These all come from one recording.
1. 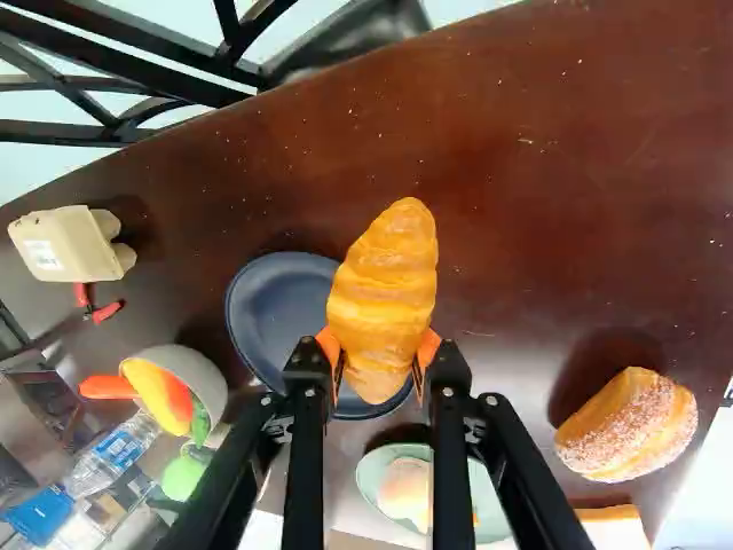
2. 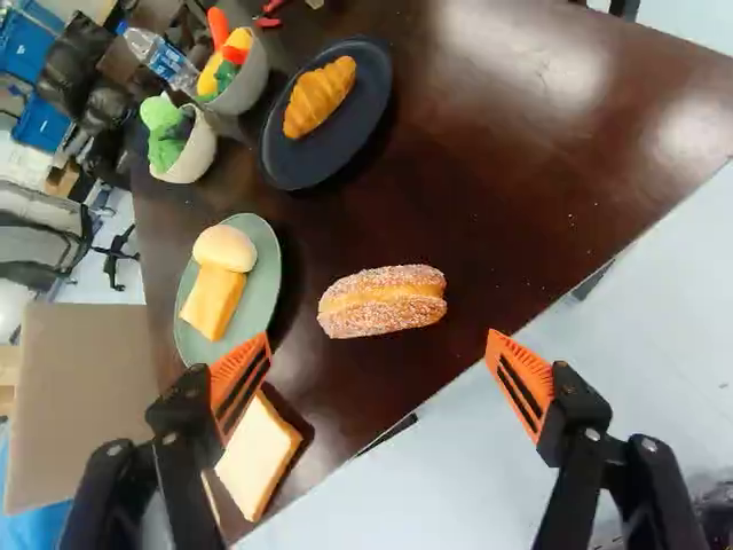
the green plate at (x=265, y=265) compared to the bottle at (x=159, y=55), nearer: green plate
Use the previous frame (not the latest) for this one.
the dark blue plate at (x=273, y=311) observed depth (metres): 0.341
